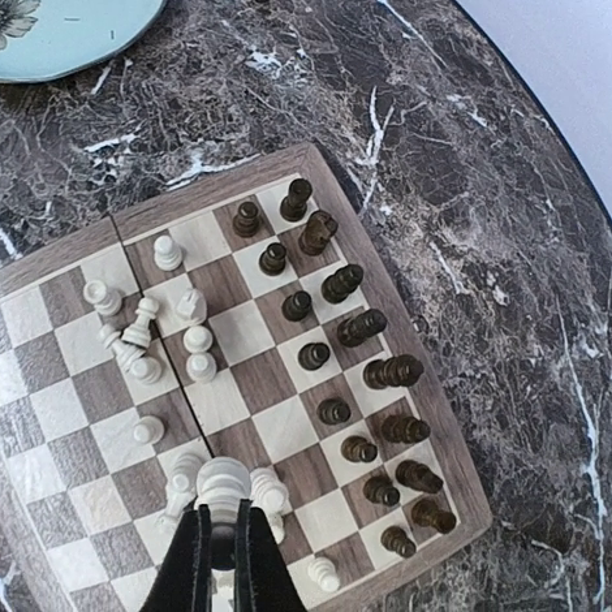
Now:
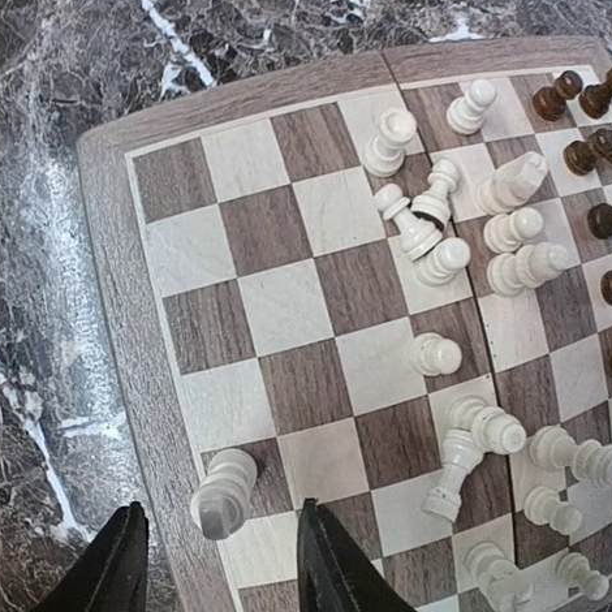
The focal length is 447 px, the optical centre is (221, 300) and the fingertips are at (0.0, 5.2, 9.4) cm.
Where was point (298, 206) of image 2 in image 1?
[59, 344]
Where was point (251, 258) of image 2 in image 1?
[35, 381]
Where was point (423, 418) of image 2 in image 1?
[156, 471]
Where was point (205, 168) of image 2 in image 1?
[3, 325]
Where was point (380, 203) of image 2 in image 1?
[100, 339]
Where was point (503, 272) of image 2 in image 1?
[193, 369]
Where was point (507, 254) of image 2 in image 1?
[193, 355]
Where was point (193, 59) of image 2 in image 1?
[1, 233]
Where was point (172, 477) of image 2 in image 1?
[14, 522]
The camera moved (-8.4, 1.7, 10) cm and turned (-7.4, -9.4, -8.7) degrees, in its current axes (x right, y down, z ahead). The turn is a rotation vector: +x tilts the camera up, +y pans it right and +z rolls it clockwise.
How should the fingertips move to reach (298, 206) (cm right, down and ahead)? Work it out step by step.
In image 1: (59, 344)
Lens distortion: too large to triangulate
Depth by eye ≈ 16.7 cm
Right of the camera ≈ 3.0 cm
Down from the camera ≈ -3.6 cm
From the fingertips = (right, down, depth) - fingertips = (3.0, -3.6, 16.7) - (0.0, 5.2, 9.4) = (3.0, -8.8, 7.3) cm
Between the fingers? no
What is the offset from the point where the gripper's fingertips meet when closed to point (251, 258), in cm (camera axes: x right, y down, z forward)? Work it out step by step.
In image 1: (35, 381)
Lens distortion: too large to triangulate
Depth by eye ≈ 16.8 cm
Right of the camera = (x - centre x) · depth / focal length = (251 - 221) · 16.8 / 447 = 1.1 cm
Down from the camera = (y - centre y) · depth / focal length = (258 - 300) · 16.8 / 447 = -1.6 cm
From the fingertips = (right, down, depth) - fingertips = (1.1, -1.6, 16.8) - (0.0, 5.2, 9.4) = (1.1, -6.8, 7.4) cm
Between the fingers? no
